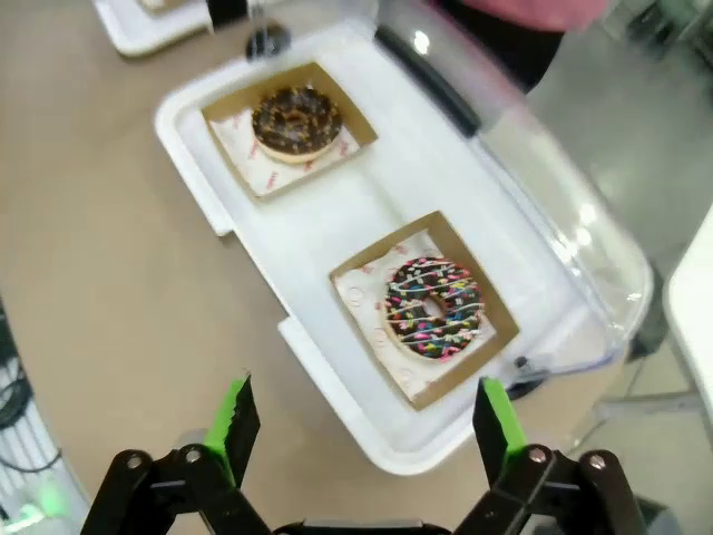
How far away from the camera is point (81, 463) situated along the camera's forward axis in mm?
293

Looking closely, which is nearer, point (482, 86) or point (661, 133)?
point (482, 86)

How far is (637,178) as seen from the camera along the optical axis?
5.767ft

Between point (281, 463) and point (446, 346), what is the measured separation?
180 mm

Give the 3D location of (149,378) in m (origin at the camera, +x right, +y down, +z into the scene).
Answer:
(-0.192, 0.093, 0.331)

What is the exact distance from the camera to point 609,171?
172.5 centimetres

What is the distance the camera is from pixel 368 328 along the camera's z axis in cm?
36.7

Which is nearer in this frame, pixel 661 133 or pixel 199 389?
pixel 199 389

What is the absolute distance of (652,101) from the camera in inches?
79.28

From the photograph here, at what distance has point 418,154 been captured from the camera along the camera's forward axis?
43.1 cm

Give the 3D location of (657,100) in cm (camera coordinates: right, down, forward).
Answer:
(207.9, -122.6, 204.0)

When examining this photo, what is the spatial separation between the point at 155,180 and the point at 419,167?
28.6cm

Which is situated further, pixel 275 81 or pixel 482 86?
pixel 275 81

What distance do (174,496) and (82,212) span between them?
389mm

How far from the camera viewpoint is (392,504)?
336mm

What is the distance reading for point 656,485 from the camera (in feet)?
3.94

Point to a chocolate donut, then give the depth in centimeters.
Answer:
(298, 122), 38.8 centimeters

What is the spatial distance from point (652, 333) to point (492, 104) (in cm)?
121.9
